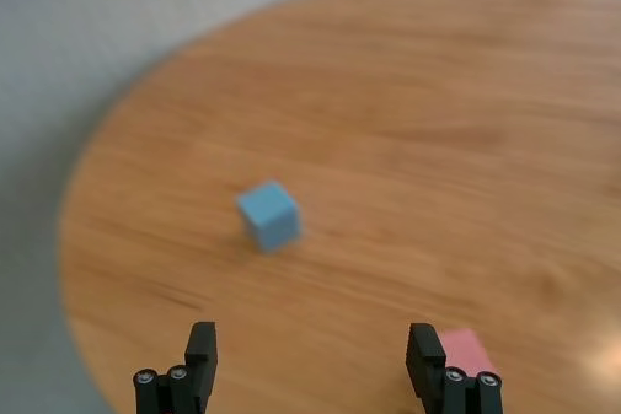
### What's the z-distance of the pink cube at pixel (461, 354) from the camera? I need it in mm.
about 229 millimetres

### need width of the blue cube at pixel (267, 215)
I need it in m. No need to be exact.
about 0.04 metres

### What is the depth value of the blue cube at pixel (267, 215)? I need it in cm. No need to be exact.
about 31 centimetres

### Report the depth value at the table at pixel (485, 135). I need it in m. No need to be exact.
about 0.38 metres

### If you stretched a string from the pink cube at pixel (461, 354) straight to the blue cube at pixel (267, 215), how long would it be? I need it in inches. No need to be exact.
about 5 inches

